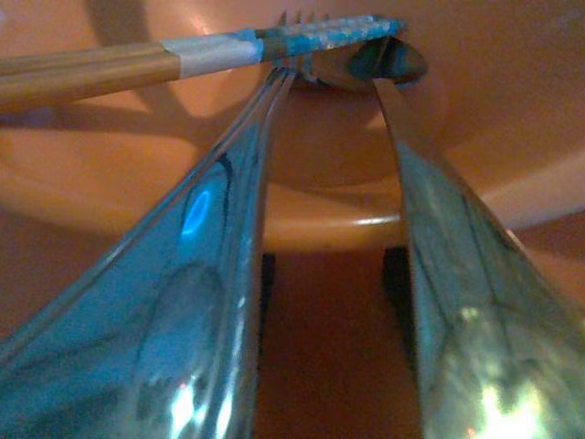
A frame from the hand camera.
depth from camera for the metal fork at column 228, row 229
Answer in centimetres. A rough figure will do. about 6 cm
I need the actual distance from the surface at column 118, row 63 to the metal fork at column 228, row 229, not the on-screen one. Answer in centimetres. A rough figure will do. about 6 cm
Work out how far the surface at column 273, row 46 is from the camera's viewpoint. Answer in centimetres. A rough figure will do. about 11 cm
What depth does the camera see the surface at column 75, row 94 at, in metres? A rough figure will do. about 0.09 m
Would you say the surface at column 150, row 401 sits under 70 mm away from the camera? yes
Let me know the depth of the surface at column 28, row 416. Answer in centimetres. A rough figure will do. about 5 cm
